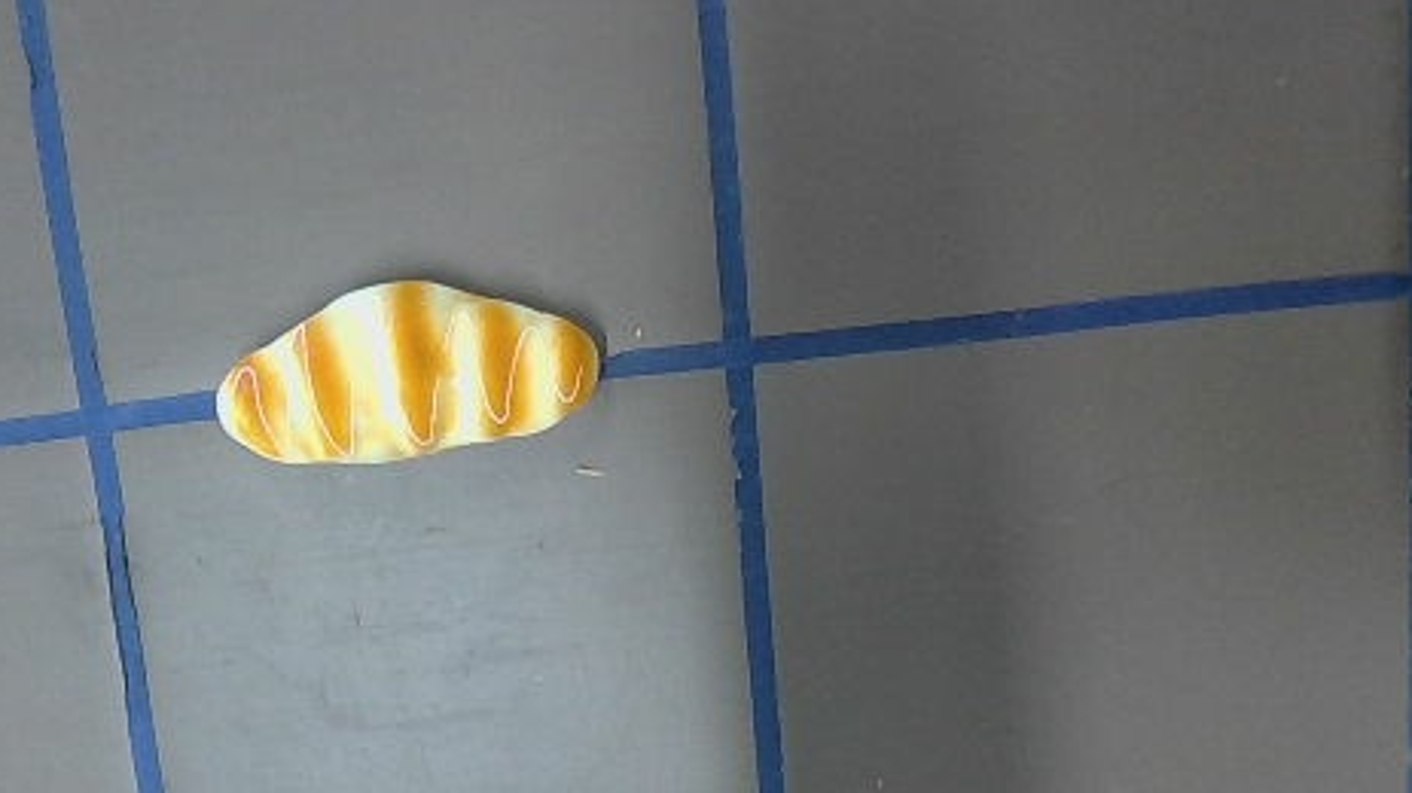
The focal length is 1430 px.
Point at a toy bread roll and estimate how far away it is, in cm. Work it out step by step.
Location: (407, 367)
Endpoints: (218, 405), (587, 333)
Size in the image = sqrt((587 - 218)**2 + (405 - 333)**2) = 376 px
True size ~ 13.2 cm
Depth = focal length * true size / size in the image = 1430 * 13.2 / 376 = 50.2 cm
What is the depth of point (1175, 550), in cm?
52.2
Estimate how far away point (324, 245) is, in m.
0.519
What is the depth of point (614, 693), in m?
0.545
